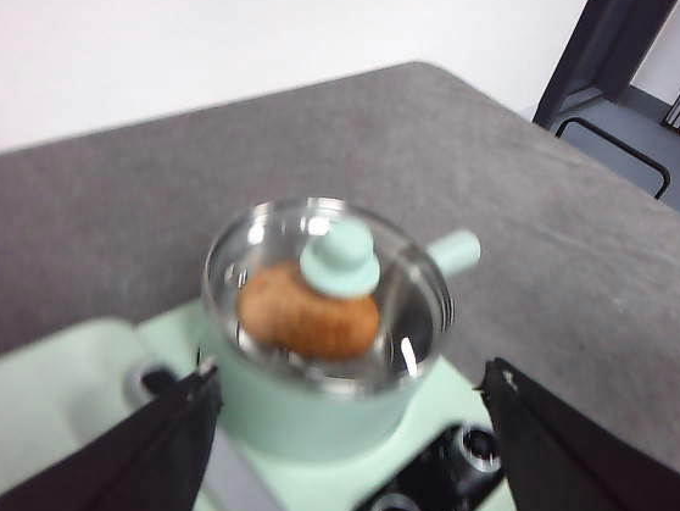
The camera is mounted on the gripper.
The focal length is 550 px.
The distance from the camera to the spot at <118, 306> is 47.3 cm.
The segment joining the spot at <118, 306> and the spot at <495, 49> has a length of 100.9 cm.
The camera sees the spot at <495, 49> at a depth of 118.5 cm.
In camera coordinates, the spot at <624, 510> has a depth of 6.9 cm.
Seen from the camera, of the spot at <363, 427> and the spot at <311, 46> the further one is the spot at <311, 46>.
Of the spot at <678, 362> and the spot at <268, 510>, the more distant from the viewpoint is the spot at <678, 362>.
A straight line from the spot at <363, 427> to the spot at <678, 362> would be 41.8 cm long.
